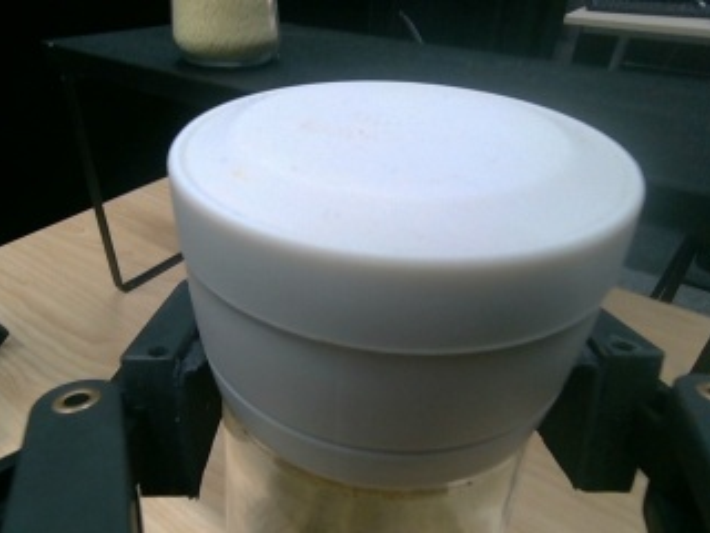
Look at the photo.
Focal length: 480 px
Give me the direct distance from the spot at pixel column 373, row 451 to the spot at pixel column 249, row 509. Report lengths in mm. 29 mm
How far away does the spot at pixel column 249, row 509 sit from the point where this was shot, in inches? 3 in
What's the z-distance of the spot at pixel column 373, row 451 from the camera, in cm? 6 cm
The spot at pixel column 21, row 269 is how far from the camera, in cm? 41 cm
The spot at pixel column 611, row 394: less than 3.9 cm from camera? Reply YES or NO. NO
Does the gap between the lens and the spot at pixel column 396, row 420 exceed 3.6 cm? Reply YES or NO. YES
